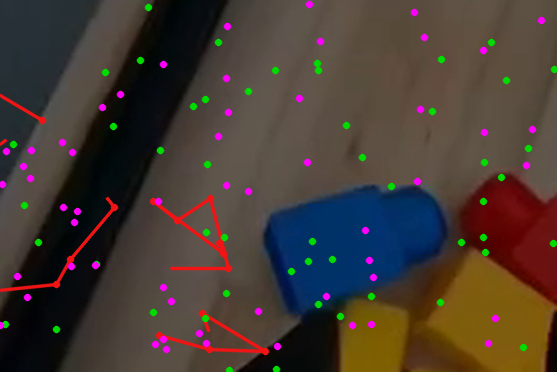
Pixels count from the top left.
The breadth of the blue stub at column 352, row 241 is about 33 millimetres.
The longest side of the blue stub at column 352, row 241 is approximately 61 millimetres.
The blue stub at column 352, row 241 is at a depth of 243 millimetres.
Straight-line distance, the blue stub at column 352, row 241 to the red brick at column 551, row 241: 70 millimetres.
